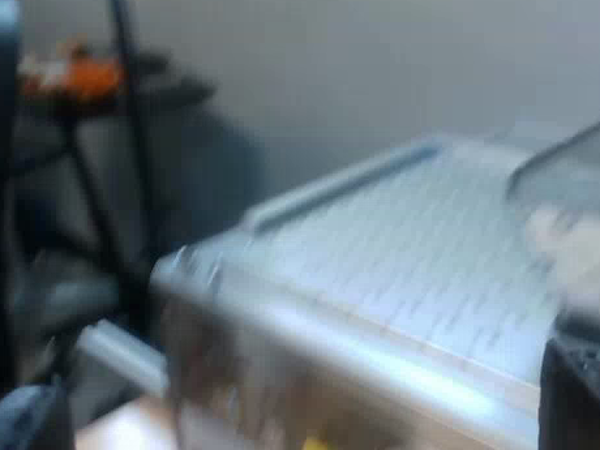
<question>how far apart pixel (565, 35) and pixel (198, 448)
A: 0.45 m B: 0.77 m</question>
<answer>B</answer>
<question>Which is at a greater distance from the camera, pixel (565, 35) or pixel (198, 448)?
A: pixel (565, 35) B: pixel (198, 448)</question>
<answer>A</answer>
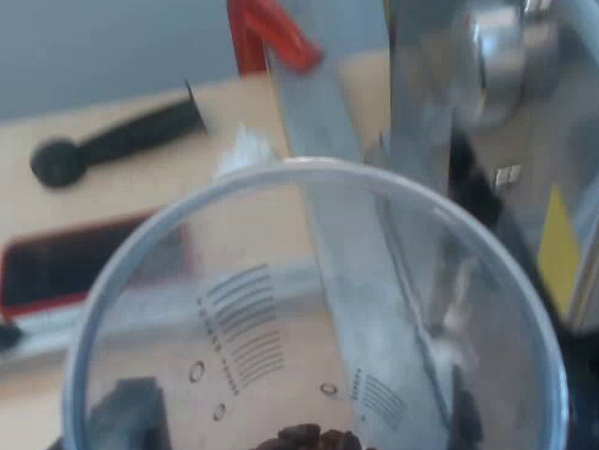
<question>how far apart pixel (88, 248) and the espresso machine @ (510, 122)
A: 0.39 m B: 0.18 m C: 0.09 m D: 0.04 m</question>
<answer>A</answer>
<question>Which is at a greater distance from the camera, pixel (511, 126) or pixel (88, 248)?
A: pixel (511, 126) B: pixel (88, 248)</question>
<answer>B</answer>
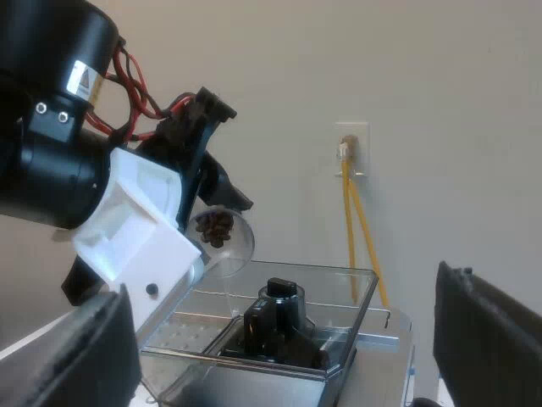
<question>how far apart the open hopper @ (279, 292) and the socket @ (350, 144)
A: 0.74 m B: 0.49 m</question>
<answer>A</answer>
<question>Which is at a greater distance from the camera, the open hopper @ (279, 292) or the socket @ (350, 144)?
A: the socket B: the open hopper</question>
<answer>A</answer>
